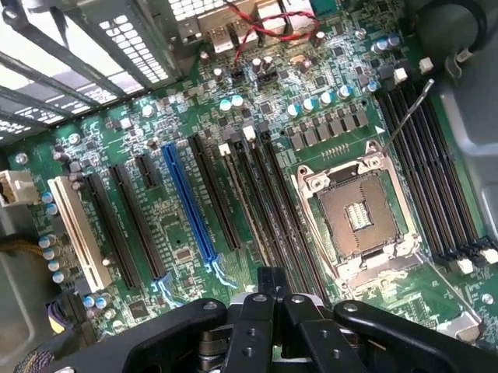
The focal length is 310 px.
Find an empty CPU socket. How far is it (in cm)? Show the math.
Location: (359, 220)
Edges: (346, 182), (370, 252)
Size in pixels = √((370 - 346)² + (252 - 182)²) = 74 px
Physical size ≈ 5.7 cm
Depth = focal length × physical size / size in pixels = 310 × 5.7 / 74 = 23.9 cm
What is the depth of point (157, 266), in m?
0.222
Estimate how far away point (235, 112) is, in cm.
23.0
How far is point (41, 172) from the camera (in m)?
0.227
